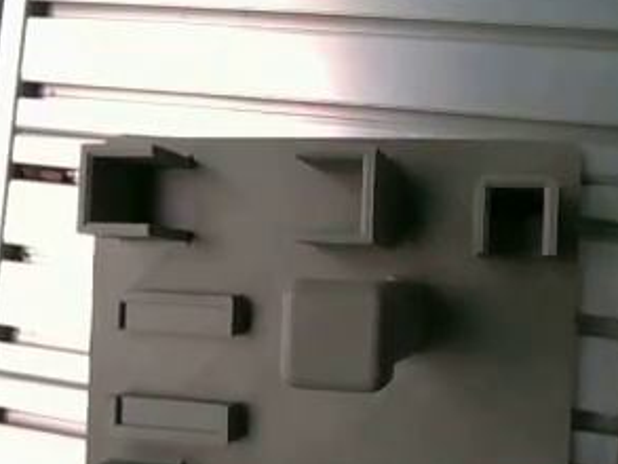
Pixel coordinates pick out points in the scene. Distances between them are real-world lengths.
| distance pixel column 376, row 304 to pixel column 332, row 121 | 0.147 m |
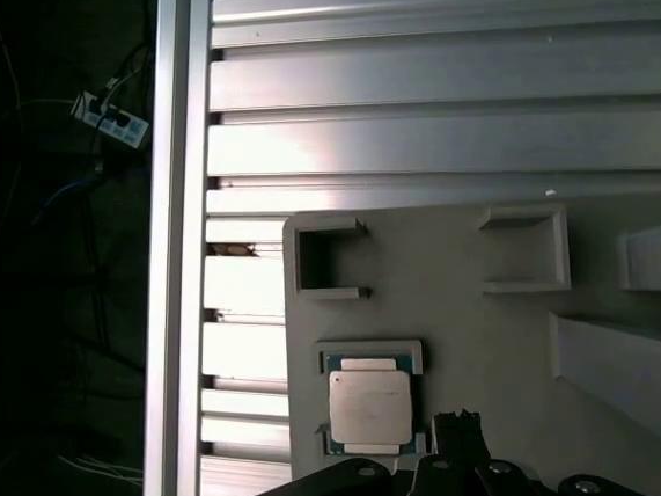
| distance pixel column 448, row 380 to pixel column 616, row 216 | 0.117 m |
